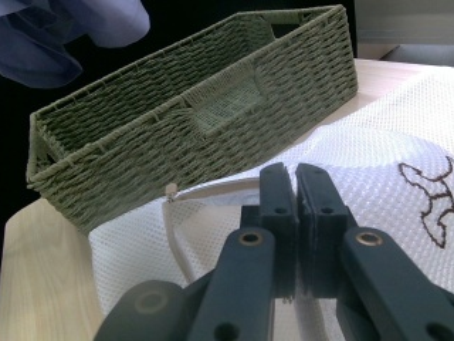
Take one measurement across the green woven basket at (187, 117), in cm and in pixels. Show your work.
Actual span ~ 37.3 cm
Opposite edges: (34, 189), (349, 41)
Span in the image = sqrt((349 - 34)**2 + (189 - 41)**2) = 348 px
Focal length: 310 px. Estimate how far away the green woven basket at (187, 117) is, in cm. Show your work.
Distance = focal length * actual span / span in the image = 310 * 37.3 / 348 = 33.2 cm
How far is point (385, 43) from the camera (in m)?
1.48
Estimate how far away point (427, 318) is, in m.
0.05
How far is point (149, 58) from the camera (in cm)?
50.1
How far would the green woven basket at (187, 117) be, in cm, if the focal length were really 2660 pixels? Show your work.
Distance = focal length * actual span / span in the image = 2660 * 37.3 / 348 = 285.1 cm
